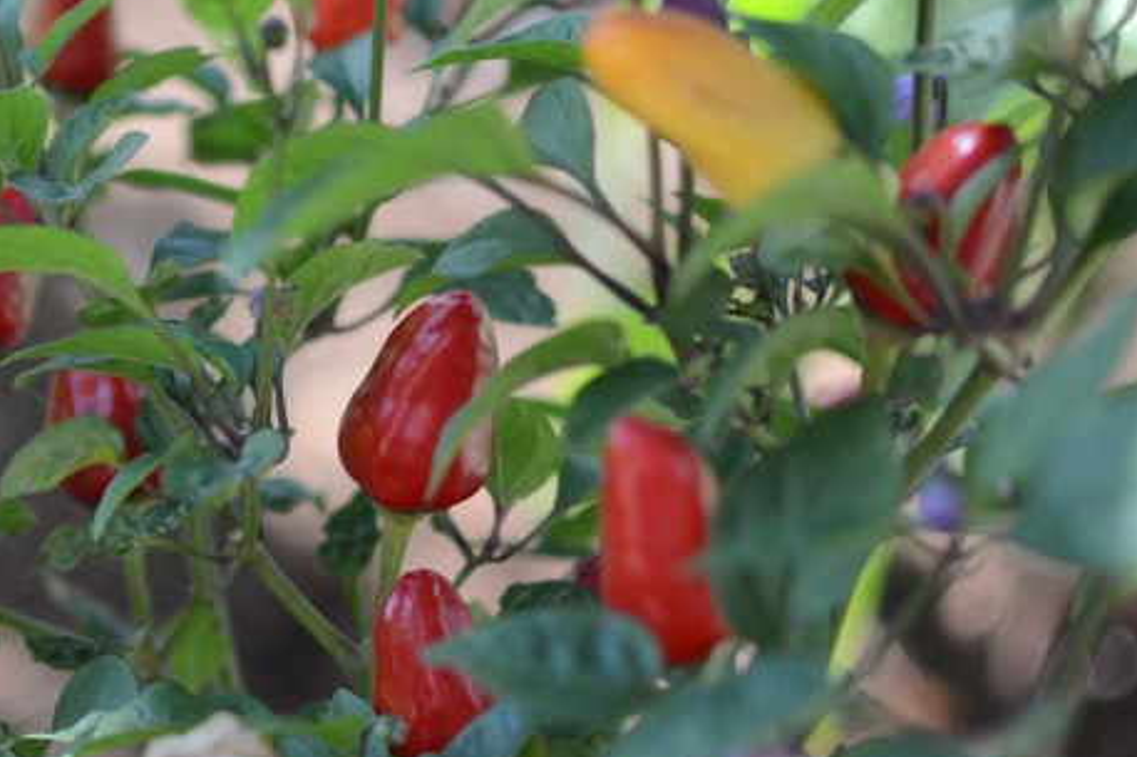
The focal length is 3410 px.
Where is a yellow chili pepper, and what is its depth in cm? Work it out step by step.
Location: (711, 100)
Opposite edges: (584, 23), (820, 162)
Span in pixels = sqrt((820 - 584)^2 + (162 - 23)^2) = 274 px
Real span: about 2.4 cm
Distance = focal length * real span / span in pixels = 3410 * 2.4 / 274 = 29.9 cm
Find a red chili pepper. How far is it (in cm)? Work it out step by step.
Location: (659, 539)
Opposite edges: (634, 415), (681, 666)
Span in pixels = sqrt((681 - 634)^2 + (666 - 415)^2) = 255 px
Real span: about 2.3 cm
Distance = focal length * real span / span in pixels = 3410 * 2.3 / 255 = 30.8 cm
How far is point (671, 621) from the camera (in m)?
0.305
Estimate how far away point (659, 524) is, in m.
0.301
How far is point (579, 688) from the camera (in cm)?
29.6
